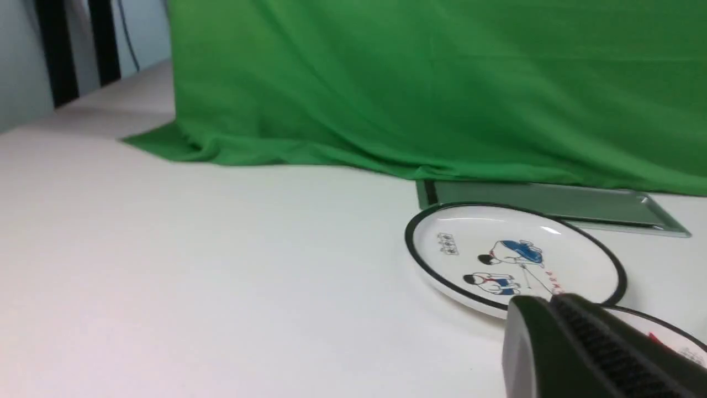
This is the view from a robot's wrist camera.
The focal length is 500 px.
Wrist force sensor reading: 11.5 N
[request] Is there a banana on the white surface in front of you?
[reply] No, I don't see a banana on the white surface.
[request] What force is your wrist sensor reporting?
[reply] My wrist force sensor is reporting 11.5 N.
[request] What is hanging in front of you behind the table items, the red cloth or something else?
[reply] It's not a red cloth; the cloth at the back is green.
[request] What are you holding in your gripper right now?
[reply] Nothing that I can see
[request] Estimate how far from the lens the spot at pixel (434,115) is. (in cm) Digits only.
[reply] 64.4
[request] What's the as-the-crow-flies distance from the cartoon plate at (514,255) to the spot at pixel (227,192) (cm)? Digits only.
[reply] 32.3
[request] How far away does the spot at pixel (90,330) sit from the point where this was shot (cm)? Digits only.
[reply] 35.7
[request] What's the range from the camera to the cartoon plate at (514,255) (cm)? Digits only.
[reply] 48.3
